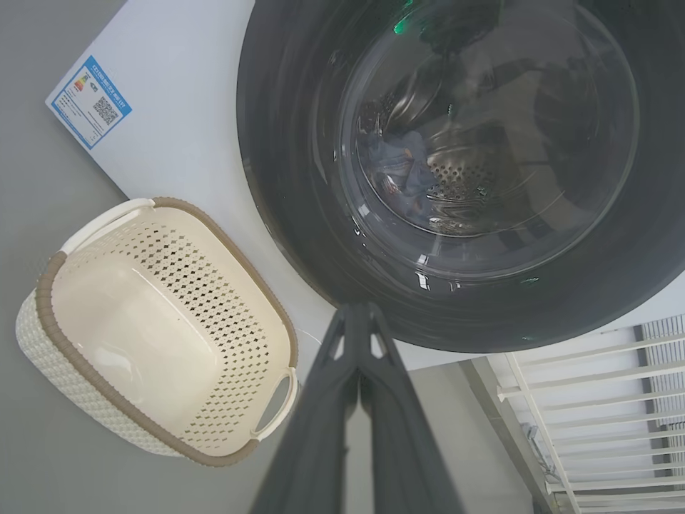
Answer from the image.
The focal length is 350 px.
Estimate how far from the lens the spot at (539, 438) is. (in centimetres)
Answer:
152.3 cm
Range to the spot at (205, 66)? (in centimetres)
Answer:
36.5 cm
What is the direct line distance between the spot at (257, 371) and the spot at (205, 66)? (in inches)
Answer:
15.5 in
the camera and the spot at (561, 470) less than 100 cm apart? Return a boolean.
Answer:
false
